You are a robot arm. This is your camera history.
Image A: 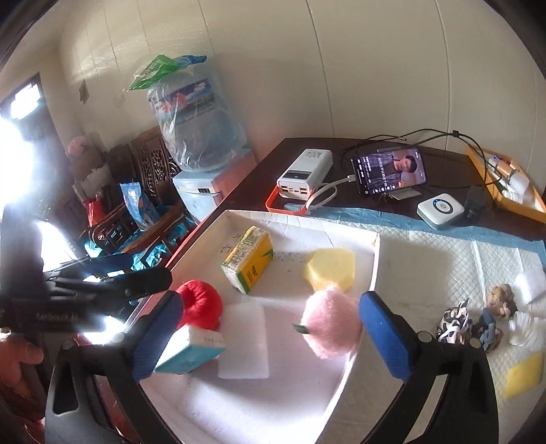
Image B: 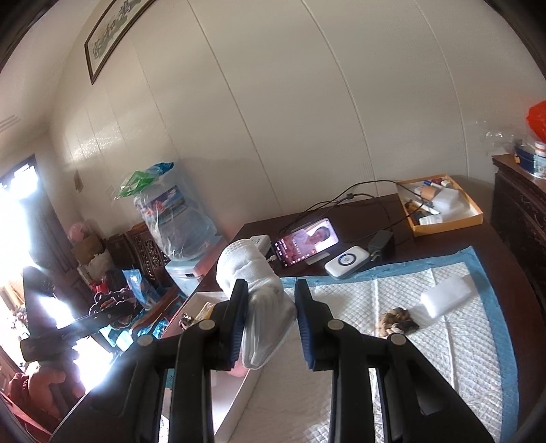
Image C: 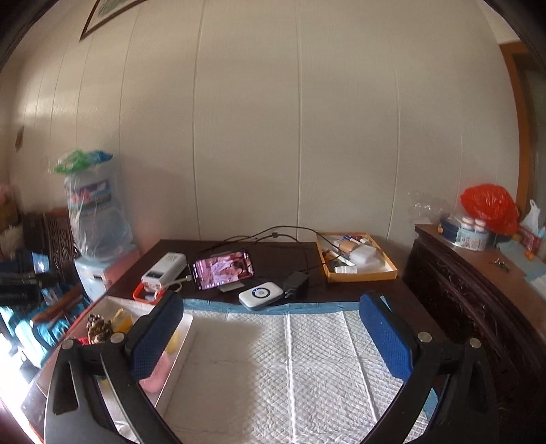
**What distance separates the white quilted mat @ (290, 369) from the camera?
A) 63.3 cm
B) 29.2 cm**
B

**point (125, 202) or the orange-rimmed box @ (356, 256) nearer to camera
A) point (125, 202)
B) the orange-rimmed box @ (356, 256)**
B

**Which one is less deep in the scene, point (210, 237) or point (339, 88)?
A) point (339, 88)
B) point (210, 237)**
A

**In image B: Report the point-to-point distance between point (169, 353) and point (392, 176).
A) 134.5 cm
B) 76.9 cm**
B

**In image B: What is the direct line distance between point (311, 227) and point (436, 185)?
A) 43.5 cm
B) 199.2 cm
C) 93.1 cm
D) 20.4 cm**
A

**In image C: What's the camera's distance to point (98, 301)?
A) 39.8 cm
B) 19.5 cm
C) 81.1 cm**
A

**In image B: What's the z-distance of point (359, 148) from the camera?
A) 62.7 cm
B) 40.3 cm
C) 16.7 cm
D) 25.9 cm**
A

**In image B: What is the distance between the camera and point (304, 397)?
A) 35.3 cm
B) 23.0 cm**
B

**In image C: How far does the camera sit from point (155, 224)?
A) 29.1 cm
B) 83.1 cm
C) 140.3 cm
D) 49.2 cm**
B

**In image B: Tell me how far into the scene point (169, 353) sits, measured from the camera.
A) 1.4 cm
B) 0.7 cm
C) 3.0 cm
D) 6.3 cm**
D

